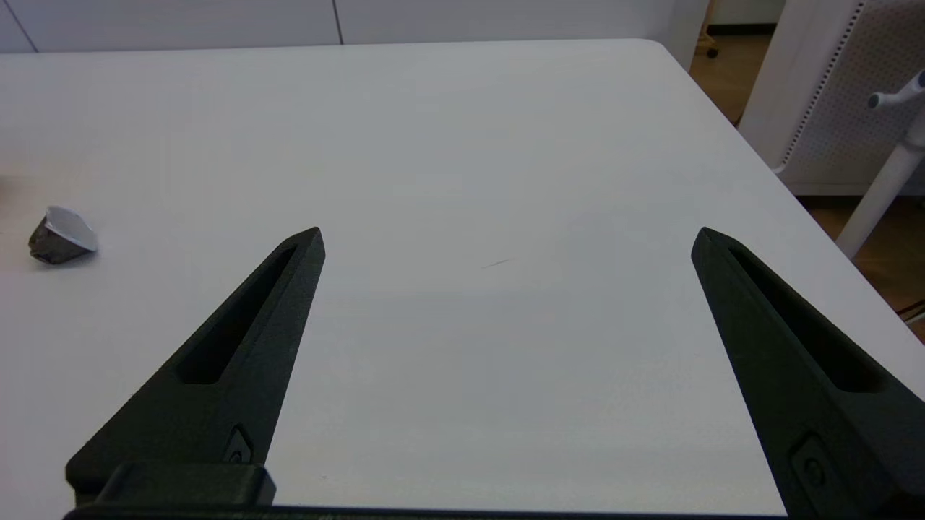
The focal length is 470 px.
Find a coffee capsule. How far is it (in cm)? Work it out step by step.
Location: (60, 235)
Edges: (50, 264), (80, 216)
Apparent size = √((80 - 50)² + (264 - 216)²) = 57 px
Real size ≈ 4.5 cm
Depth = focal length · real size / apparent size = 470 · 4.5 / 57 = 37.1 cm
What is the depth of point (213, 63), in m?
0.61
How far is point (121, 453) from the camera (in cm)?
6.9
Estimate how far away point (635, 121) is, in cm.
46.9
